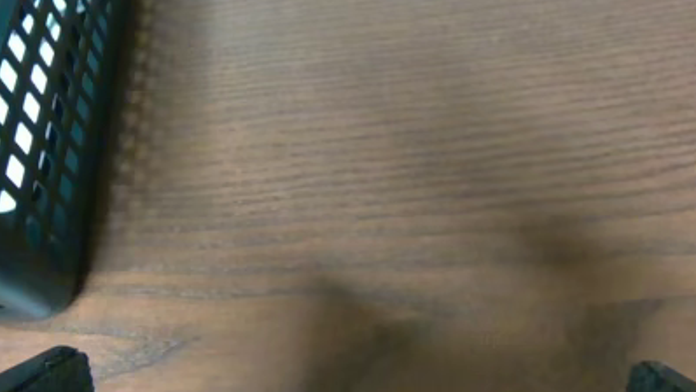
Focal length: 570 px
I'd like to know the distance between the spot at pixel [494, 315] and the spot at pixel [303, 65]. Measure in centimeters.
approx. 13.5 centimeters
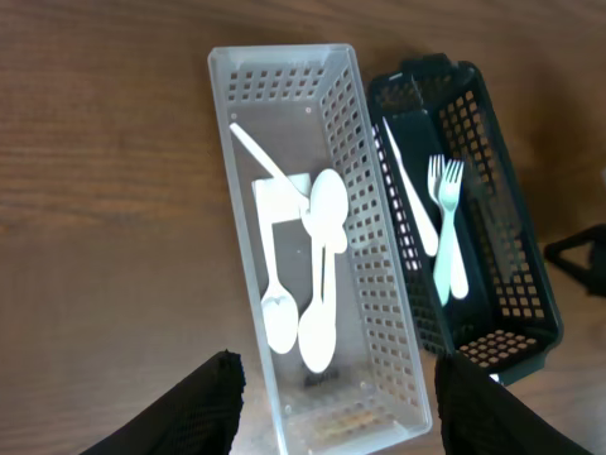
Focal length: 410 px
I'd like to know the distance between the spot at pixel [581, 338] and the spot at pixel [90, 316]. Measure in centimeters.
approx. 55.3 centimeters
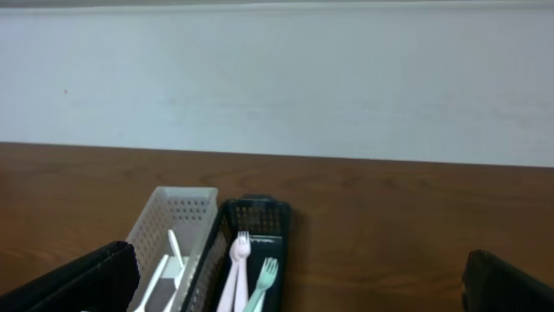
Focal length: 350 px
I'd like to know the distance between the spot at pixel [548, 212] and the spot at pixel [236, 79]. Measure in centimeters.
approx. 68.9 centimeters
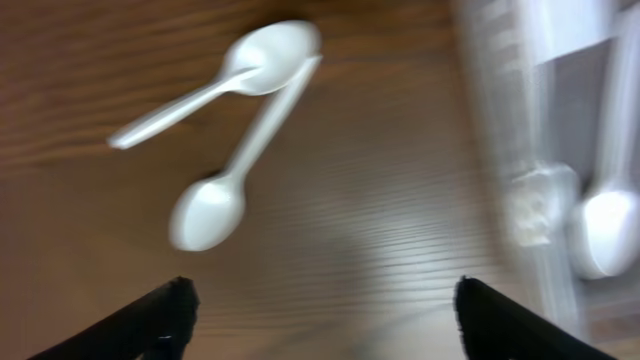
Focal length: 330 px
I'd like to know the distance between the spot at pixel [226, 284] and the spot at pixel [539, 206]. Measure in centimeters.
approx. 24.6 centimeters
